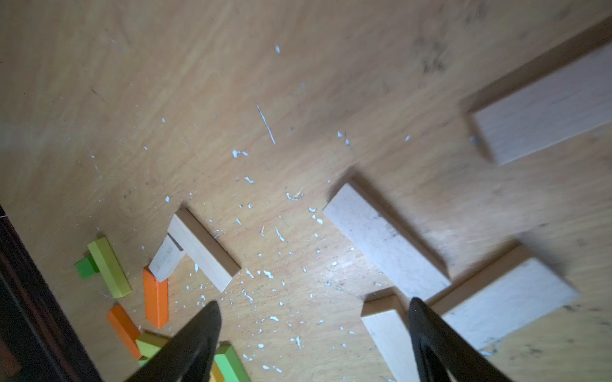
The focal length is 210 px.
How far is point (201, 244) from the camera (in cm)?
21.7
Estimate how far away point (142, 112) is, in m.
0.219
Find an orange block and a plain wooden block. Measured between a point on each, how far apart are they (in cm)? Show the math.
Orange block: pixel (156, 289), depth ≈ 27.7 cm
Plain wooden block: pixel (389, 248), depth ≈ 14.1 cm
Difference across the image ≈ 26.5 cm
Depth difference = 27.7 − 14.1 = 13.6 cm
Total distance = √(difference across the image² + depth difference²) = √(26.5² + 13.6²) = 29.8 cm
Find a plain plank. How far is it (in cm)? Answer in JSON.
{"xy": [542, 123], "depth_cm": 9.7}
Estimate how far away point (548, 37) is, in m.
0.099
